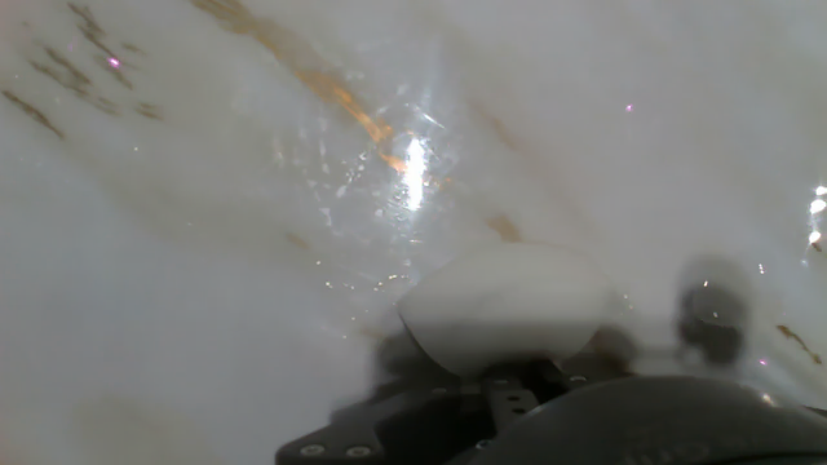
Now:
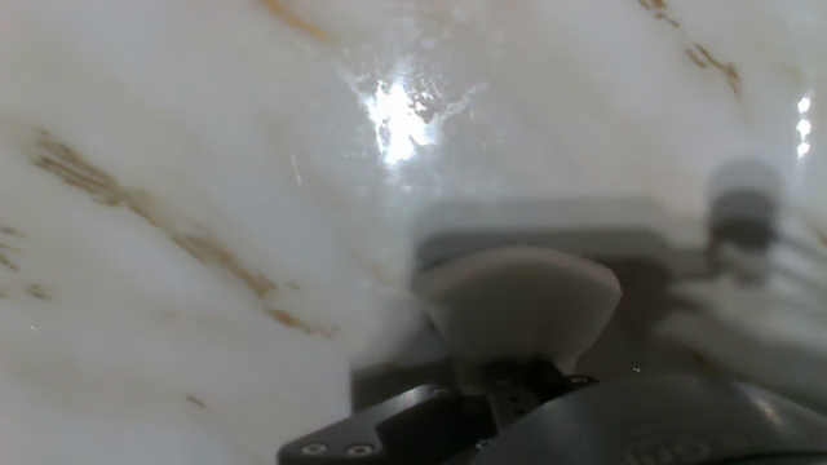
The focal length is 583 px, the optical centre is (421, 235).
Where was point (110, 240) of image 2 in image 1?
[231, 68]
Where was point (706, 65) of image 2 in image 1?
out of view
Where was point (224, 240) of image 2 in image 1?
[346, 79]
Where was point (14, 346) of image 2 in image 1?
[114, 167]
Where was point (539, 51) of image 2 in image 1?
out of view
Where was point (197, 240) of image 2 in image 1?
[318, 77]
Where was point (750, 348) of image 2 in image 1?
out of view
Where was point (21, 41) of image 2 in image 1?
out of view
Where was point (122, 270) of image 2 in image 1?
[239, 99]
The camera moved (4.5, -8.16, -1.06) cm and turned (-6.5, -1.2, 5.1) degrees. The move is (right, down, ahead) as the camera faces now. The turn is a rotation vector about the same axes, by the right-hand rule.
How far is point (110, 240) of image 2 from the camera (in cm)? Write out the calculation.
In image 1: (231, 68)
Lens distortion: small
With the camera's turn undone = (231, 68) rotated by (6.5, 1.2, -5.1) degrees = (220, 13)
Shift in y = 13 - 240 = -227 px
Pixels from centre = 13 - 235 = -222 px
Depth = (focal length * move down - pixels from centre * move ahead) / shift = (583 * (-8.16) - (-222) * (-1.06)) / (-227) = (-4757.28 - 235.32) / (-227) = -4992.6 / (-227) = 22.0 cm
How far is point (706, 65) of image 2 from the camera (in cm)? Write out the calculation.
In image 1: out of view, so can't triangulate
Depth: about 21.7 cm
